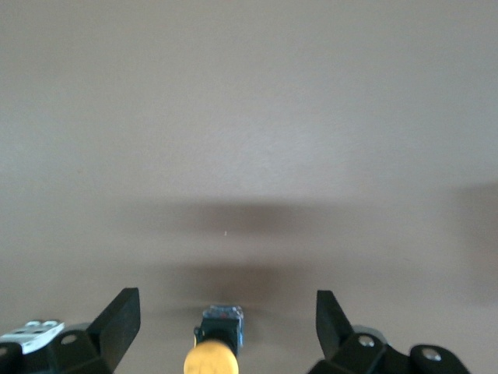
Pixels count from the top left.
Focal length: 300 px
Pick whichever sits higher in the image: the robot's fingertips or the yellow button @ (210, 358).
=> the robot's fingertips
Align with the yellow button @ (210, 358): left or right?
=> left
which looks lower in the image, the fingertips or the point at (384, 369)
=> the point at (384, 369)
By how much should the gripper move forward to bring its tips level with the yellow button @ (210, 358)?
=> 3.8 cm
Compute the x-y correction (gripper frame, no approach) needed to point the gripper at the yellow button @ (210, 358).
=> 1.7 cm to the left, then 6.4 cm down
